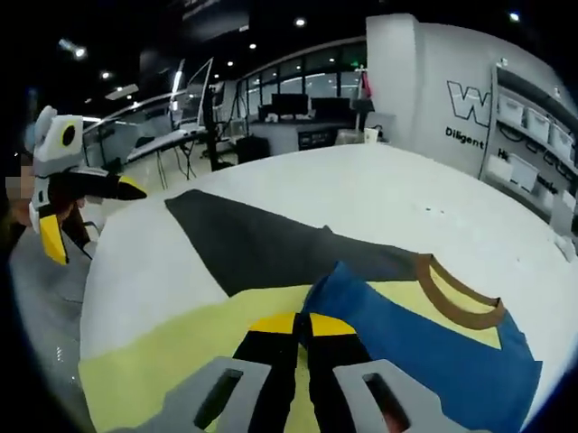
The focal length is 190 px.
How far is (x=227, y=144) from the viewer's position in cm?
368.4

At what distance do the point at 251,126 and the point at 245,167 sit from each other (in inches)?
94.80

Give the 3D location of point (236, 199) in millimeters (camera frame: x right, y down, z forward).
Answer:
(-117, -49, 339)

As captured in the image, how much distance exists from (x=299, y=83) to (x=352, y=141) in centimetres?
289.4

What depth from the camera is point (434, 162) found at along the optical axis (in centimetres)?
65.7

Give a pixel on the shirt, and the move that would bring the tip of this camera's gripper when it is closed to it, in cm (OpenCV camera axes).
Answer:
(424,361), offset (8.9, 5.3, -2.9)

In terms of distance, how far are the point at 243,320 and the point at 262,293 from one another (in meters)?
0.032

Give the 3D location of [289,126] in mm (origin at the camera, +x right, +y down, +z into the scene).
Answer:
(-113, -1123, 1947)

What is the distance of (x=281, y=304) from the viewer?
0.517 ft

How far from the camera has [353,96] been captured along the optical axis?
79.78 inches

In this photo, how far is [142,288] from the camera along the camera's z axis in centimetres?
16.2

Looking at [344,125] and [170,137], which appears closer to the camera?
[170,137]

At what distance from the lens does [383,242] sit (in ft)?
0.759

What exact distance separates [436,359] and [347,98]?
133.86 inches

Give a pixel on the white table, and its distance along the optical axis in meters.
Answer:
(379, 198), 0.337 meters

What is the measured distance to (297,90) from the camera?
12.219 feet

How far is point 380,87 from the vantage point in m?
1.812

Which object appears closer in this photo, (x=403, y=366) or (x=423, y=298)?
(x=403, y=366)

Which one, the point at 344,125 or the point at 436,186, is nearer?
the point at 436,186
